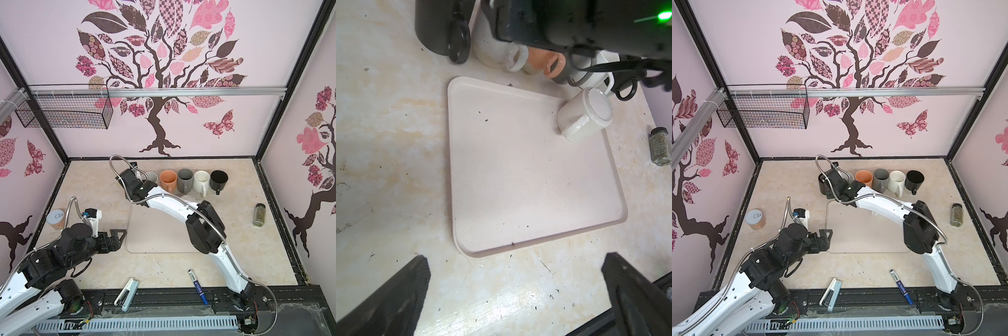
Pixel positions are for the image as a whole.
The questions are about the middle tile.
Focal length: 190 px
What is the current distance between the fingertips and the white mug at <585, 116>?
0.314 metres

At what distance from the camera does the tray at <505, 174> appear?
0.315 metres

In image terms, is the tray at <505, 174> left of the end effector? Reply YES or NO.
YES

